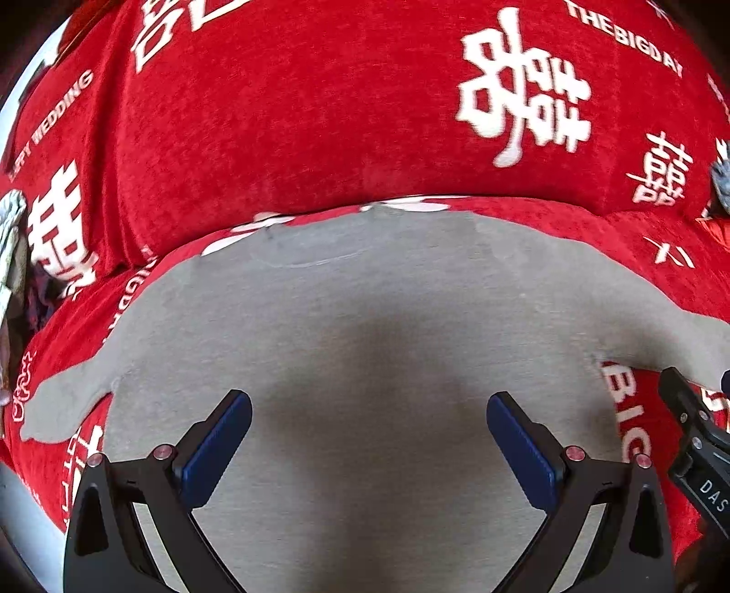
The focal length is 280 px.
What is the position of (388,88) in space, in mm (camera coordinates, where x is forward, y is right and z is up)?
(214, 21, 221)

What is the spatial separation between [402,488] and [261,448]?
0.088 meters

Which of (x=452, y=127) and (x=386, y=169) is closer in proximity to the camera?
(x=452, y=127)

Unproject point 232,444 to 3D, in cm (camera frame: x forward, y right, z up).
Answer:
(8.7, -4.9, -4.9)

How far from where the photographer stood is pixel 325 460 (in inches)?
5.70

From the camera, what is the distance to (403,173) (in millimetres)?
289

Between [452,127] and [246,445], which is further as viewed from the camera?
[452,127]

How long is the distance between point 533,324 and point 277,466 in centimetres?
19.8

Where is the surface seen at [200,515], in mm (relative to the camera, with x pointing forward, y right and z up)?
(124, -110, -134)

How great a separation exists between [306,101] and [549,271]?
285mm

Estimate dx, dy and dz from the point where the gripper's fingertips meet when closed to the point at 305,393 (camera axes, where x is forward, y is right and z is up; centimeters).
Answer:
(4.4, -4.0, -1.8)

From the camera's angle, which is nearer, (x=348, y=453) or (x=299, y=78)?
(x=348, y=453)

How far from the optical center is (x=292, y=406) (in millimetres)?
169

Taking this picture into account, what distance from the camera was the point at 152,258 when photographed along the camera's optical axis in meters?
0.386

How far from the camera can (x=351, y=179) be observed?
294 mm

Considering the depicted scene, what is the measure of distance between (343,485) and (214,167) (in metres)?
0.340

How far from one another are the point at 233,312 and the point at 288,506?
170 mm

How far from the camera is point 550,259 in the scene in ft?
0.718

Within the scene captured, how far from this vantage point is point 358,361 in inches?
7.25

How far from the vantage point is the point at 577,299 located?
18.6cm

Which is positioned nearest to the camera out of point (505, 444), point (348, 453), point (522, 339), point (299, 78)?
point (505, 444)

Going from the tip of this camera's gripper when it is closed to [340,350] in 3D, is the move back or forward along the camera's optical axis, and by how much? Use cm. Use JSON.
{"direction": "forward", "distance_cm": 6.2}

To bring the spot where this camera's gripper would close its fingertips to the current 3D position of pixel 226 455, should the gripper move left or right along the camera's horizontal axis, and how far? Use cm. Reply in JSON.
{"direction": "left", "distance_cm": 4.9}

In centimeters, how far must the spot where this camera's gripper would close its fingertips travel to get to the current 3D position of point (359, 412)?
4.0

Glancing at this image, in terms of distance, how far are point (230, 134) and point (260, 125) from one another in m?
0.038

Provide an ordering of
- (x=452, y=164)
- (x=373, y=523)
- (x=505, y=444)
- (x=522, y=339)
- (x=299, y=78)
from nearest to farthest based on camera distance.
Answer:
(x=505, y=444) < (x=373, y=523) < (x=522, y=339) < (x=299, y=78) < (x=452, y=164)

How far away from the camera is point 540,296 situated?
0.639 feet
